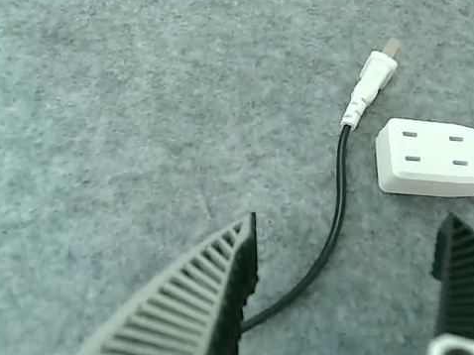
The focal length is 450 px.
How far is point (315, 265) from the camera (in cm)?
17.4
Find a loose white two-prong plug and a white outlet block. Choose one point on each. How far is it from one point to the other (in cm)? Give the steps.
Loose white two-prong plug: pixel (376, 71), depth: about 20.9 cm
White outlet block: pixel (435, 156), depth: about 18.6 cm
Difference across the image: about 4.4 cm
Depth difference = 20.9 - 18.6 = 2.3 cm
Distance = sqrt(difference across the image^2 + depth difference^2) = sqrt(4.4^2 + 2.3^2) = 5.0 cm
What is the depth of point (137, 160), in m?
0.180
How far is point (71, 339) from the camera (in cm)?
15.4
